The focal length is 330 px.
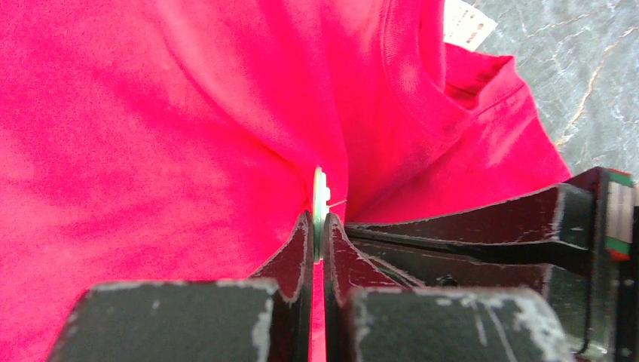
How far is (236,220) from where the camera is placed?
178 millimetres

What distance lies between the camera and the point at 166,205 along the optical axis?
166 millimetres

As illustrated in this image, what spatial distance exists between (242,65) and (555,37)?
0.237m

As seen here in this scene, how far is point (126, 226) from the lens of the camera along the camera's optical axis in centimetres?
16.1

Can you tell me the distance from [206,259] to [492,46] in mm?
232

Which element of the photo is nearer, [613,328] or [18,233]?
[613,328]

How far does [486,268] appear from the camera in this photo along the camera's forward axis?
0.118m

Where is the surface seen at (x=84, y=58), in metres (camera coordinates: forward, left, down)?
(0.151, 0.112, -0.058)

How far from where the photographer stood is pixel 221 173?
17.3 centimetres

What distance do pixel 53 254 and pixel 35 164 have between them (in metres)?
0.043

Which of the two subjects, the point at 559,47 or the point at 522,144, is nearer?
the point at 522,144

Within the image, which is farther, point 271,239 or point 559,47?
point 559,47

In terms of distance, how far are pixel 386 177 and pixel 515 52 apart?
0.466ft

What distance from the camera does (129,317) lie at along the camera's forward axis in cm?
3.1

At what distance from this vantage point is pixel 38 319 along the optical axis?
0.152 meters

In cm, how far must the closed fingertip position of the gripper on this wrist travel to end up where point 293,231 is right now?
3.3

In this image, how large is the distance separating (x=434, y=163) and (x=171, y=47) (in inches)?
6.37

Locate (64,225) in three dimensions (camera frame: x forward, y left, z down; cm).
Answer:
(15.3, 12.3, 2.1)

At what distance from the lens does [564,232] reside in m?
0.101

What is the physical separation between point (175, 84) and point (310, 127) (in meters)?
0.072

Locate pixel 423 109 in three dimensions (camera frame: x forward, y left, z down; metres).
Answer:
(0.184, -0.056, -0.041)

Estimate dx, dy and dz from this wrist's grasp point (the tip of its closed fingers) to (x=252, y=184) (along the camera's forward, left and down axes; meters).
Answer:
(0.029, 0.038, -0.017)

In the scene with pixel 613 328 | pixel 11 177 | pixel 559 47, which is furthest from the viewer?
pixel 559 47

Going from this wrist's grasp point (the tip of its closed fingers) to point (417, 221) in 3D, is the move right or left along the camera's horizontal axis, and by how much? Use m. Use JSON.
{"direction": "right", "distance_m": 0.047}

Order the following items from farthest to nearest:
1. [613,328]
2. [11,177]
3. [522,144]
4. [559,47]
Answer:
[559,47]
[522,144]
[11,177]
[613,328]

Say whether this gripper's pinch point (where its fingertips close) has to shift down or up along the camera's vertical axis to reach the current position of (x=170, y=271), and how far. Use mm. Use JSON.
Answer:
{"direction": "down", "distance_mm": 28}

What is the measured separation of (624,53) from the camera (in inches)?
10.63
